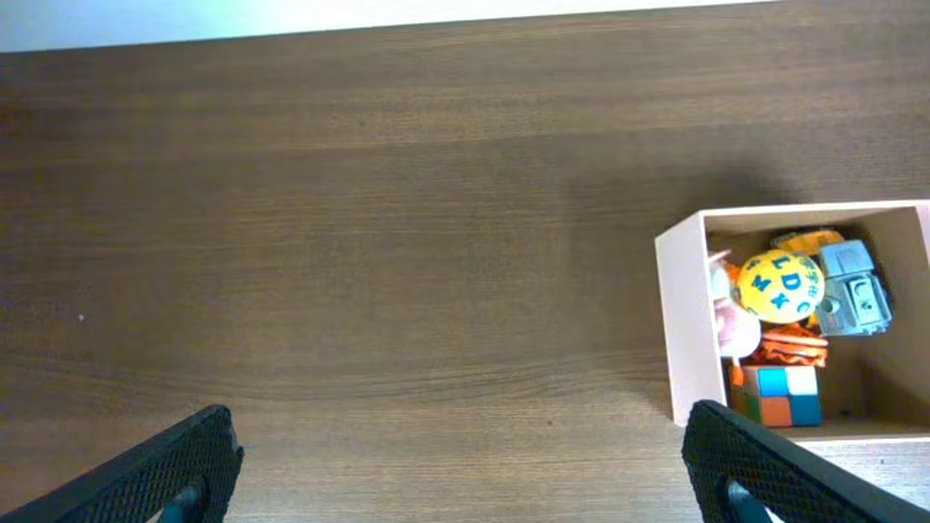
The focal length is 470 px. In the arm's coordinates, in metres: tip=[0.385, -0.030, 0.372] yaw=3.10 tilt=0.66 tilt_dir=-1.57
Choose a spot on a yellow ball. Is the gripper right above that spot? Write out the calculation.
Yellow ball: at (779, 284)
Where the gripper would land: (481, 372)
Gap right in the picture ≈ 0.254 m
Gap up in the picture ≈ 0.078 m
Picture right, in the arm's axes = (cos(yaw), sin(yaw)) = (cos(3.10), sin(3.10)) = (-0.999, 0.042)
Picture up, in the arm's axes = (-sin(yaw), cos(yaw)) = (-0.042, -0.999)
Move = gap right × picture right + gap up × picture up = 0.254 × (-0.999, 0.042) + 0.078 × (-0.042, -0.999) = (-0.257, -0.067) m
Target = tip + move = (0.385, -0.030) + (-0.257, -0.067) = (0.128, -0.097) m
Distance to move = √((-0.257)² + (-0.067)²) = 0.266 m
Lined up (within 0.02 m)? 0.266 ≥ 0.02, so no
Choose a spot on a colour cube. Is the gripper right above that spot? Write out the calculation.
Colour cube: at (776, 400)
Where the gripper would land: (481, 372)
Gap right in the picture ≈ 0.258 m
Gap up in the picture ≈ -0.020 m
Picture right, in the arm's axes = (cos(yaw), sin(yaw)) = (cos(3.10), sin(3.10)) = (-0.999, 0.042)
Picture up, in the arm's axes = (-sin(yaw), cos(yaw)) = (-0.042, -0.999)
Move = gap right × picture right + gap up × picture up = 0.258 × (-0.999, 0.042) + (-0.020) × (-0.042, -0.999) = (-0.257, 0.031) m
Target = tip + move = (0.385, -0.030) + (-0.257, 0.031) = (0.128, 0.001) m
Distance to move = √((-0.257)² + 0.031²) = 0.259 m
Lined up (within 0.02 m)? 0.259 ≥ 0.02, so no
